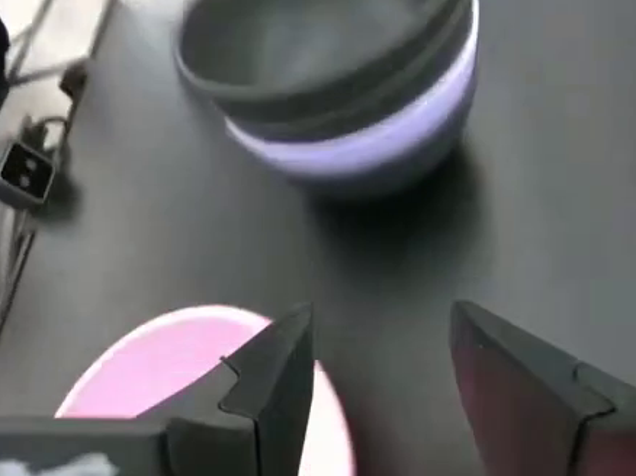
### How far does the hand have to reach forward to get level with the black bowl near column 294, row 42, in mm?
221

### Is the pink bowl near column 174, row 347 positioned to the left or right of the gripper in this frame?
left

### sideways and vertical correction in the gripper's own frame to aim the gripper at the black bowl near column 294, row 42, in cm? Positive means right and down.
(-3.7, -6.7)

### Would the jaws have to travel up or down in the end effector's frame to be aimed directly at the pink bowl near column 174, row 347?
down

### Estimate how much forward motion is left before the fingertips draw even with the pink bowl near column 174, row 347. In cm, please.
11.0

